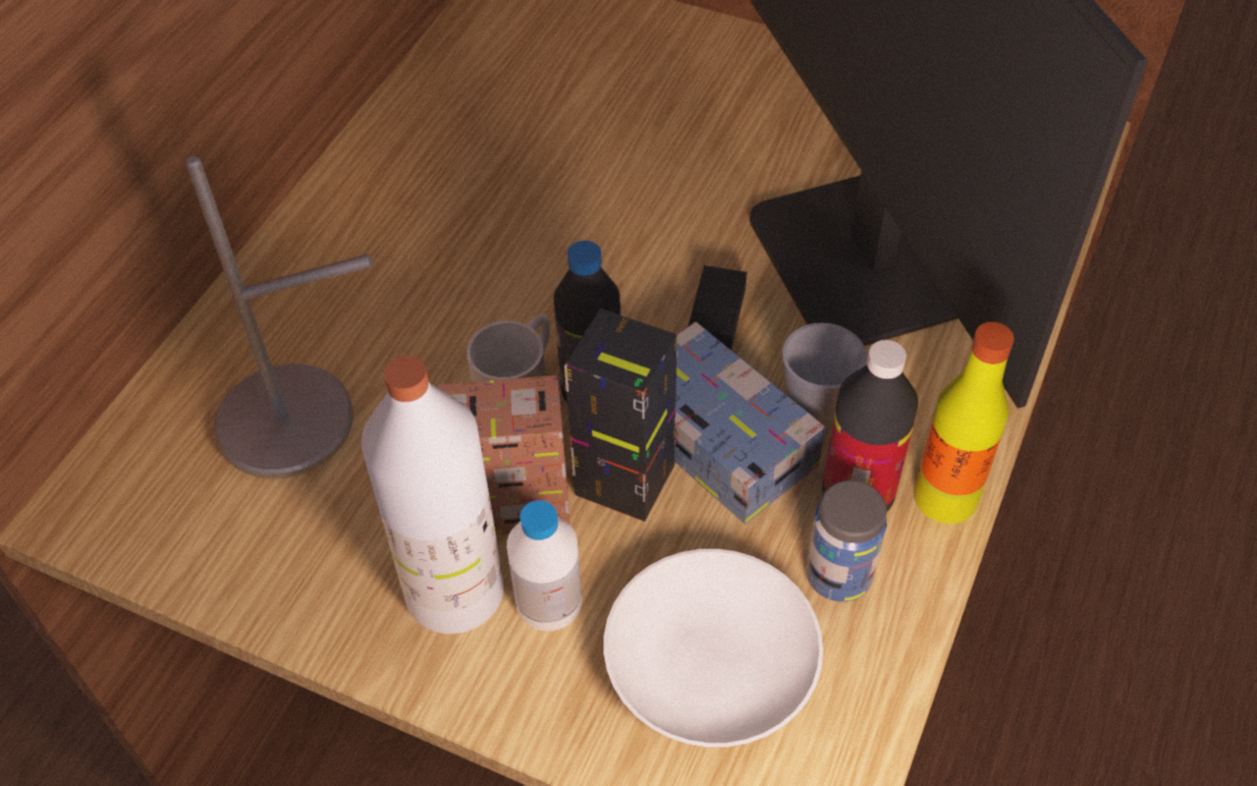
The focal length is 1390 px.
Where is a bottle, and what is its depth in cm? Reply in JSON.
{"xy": [965, 430], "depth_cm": 116.1}
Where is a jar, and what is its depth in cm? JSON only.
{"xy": [847, 540], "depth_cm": 114.1}
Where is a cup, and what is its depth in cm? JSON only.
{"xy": [820, 365], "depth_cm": 134.6}
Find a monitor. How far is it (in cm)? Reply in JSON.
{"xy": [950, 162], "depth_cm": 119.1}
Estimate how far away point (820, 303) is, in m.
1.422
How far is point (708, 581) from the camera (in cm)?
121.4
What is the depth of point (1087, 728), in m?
1.948
